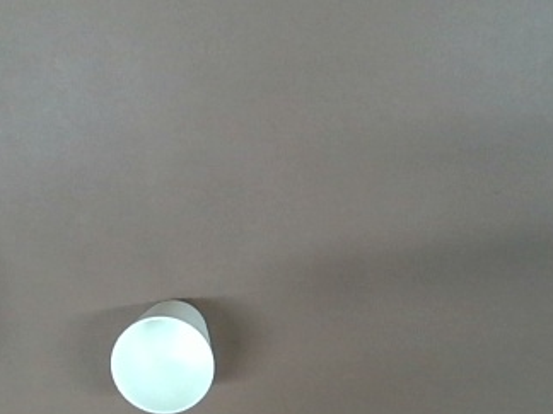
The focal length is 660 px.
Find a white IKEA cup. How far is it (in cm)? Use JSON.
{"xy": [162, 356], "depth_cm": 48.3}
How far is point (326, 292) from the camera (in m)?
0.560
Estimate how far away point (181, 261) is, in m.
0.561
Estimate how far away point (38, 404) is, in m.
0.592
